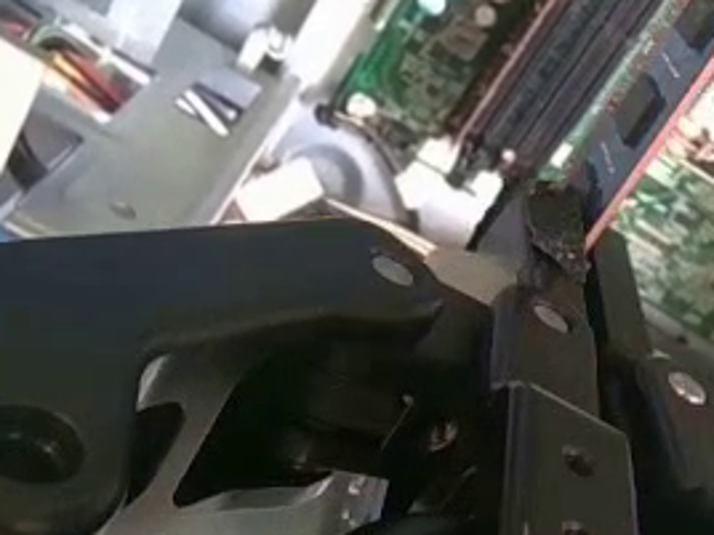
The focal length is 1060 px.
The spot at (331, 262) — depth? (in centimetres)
That's 11.0 cm.
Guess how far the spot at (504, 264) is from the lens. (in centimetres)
Somewhere near 14.1 cm.
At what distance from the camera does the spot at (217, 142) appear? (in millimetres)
The spot at (217, 142) sits about 293 mm away.
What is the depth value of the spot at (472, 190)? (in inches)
I'd say 13.6 in.
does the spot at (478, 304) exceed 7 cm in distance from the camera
yes
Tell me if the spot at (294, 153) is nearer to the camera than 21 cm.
no
